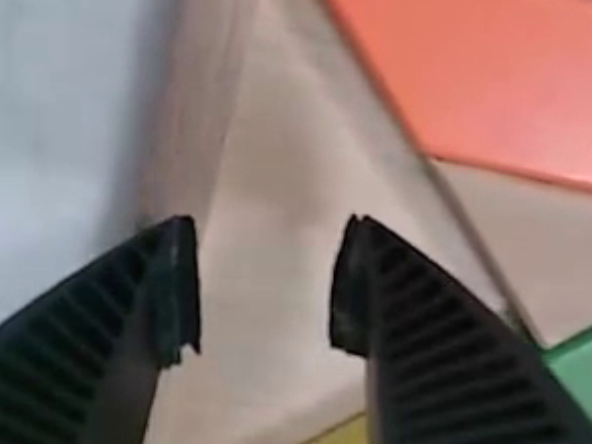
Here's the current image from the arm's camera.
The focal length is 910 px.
Query: From the camera, how far is pixel 455,342?
Result: About 10.0 cm
Query: Give the 3D distance separating the tan triangle seen at 572,249 and the wooden tray seen at 215,19.
Result: About 5.7 cm
Query: Report the depth value at the tan triangle seen at 572,249.
Result: About 12.6 cm
Query: What's the 3D distance pixel 419,41 to the orange parallelogram seen at 512,65?
Result: About 1.2 cm
Query: At what distance from the camera does the orange parallelogram seen at 512,65 appear?
Result: About 11.7 cm
